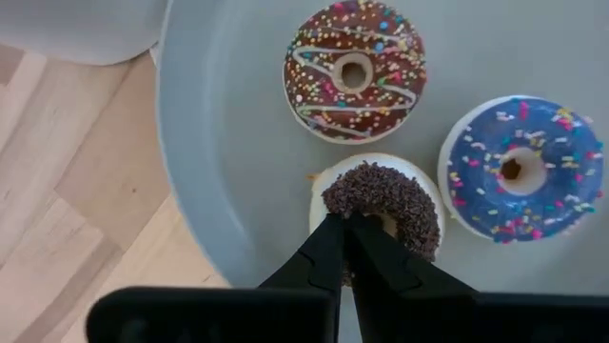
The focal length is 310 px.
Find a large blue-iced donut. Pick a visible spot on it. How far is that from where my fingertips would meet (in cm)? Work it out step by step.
Where the fingertips would meet: pixel (335, 228), depth ≈ 11.0 cm
Large blue-iced donut: pixel (520, 163), depth ≈ 10.0 cm
Ahead = object depth − fingertip depth = 10.0 − 11.0 = -1.0 cm
Right of the fingertips ≈ 6.0 cm
Down from the fingertips ≈ -2.3 cm
Distance = √(ahead² + right² + down²) = √((-1.0)² + 6.0² + (-2.3)²) = 6.5 cm
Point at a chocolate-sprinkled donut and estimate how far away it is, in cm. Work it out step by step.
Location: (354, 66)
Opposite edges: (298, 32), (409, 110)
Size in pixels = √((409 − 298)² + (110 − 32)²) = 136 px
True size ≈ 4.6 cm
Distance = focal length × true size ÷ size in pixels = 310 × 4.6 ÷ 136 = 10.5 cm
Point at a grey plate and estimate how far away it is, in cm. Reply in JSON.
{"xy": [512, 47], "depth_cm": 11.3}
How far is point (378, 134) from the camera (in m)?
0.107
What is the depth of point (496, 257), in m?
0.122
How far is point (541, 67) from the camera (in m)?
0.112
